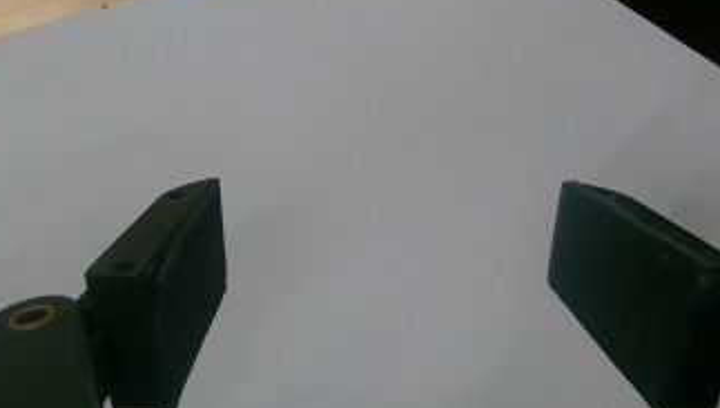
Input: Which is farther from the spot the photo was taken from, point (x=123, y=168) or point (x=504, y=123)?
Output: point (x=504, y=123)
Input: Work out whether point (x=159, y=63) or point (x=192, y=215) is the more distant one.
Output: point (x=159, y=63)
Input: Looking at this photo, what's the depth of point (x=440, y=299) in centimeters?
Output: 23.9 centimetres
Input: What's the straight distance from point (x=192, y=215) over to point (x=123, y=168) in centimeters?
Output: 17.7 centimetres
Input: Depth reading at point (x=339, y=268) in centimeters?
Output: 23.4 centimetres
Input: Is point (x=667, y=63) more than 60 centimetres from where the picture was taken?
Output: nope
